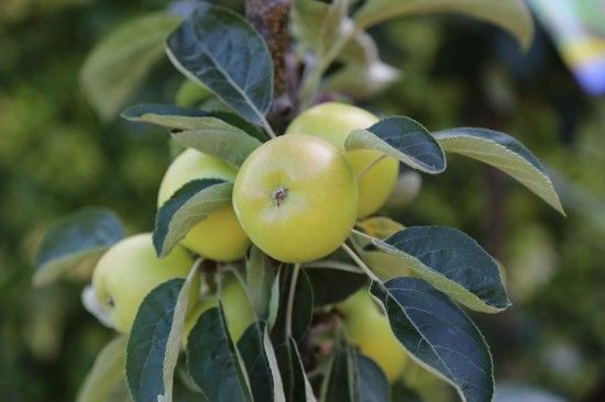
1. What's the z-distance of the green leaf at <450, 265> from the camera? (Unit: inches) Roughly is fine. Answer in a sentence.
The distance between the lens and the green leaf at <450, 265> is 28 inches.
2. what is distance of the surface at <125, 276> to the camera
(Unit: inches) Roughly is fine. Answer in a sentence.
The picture puts the surface at <125, 276> at a depth of 31 inches.
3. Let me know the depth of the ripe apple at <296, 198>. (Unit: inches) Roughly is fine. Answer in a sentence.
From the look of it, the ripe apple at <296, 198> is 27 inches from the camera.
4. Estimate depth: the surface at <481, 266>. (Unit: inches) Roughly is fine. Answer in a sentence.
From the viewpoint of this photo, the surface at <481, 266> is 28 inches away.
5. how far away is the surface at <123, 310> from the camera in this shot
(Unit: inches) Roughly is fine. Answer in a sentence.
The camera's distance to the surface at <123, 310> comes out to 31 inches.
